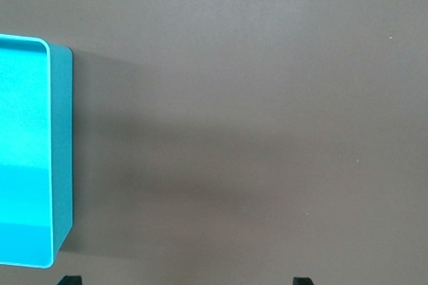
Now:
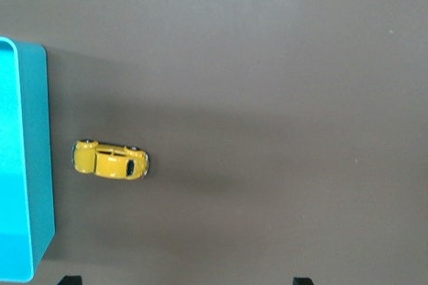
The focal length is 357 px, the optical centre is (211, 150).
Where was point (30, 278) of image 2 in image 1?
[50, 264]
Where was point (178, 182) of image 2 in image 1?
[189, 179]
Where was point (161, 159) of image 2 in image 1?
[174, 157]
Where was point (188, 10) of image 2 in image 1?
[203, 19]
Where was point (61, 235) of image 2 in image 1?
[77, 228]
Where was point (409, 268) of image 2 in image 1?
[408, 268]
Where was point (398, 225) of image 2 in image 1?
[397, 226]
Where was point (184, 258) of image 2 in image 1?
[193, 253]
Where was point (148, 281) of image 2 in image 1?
[158, 275]
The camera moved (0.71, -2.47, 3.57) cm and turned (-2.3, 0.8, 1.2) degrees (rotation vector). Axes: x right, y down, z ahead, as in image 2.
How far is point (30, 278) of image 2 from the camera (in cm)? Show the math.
Same point in image 1: (50, 264)
Lens distortion: small
Without the rotation = (50, 264) rotated by (2.3, -0.8, -1.2) degrees = (48, 252)
Shift in y = 252 − 278 = -26 px
Pixels from centre = 252 − 150 = 102 px
Depth = (focal length × move down − pixels from centre × move ahead) / shift = (357 × (-2.47) − 102 × 3.57) / (-26) = (-881.79 − 364.14) / (-26) = -1245.93 / (-26) = 47.9 cm
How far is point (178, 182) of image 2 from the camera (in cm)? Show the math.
Same point in image 1: (189, 179)
Lens distortion: small
Without the rotation = (189, 179) rotated by (2.3, -0.8, -1.2) degrees = (185, 165)
Shift in y = 165 − 182 = -17 px
Pixels from centre = 165 − 150 = 15 px
Depth = (focal length × move down − pixels from centre × move ahead) / shift = (357 × (-2.47) − 15 × 3.57) / (-17) = (-881.79 − 53.55) / (-17) = -935.34 / (-17) = 55.0 cm
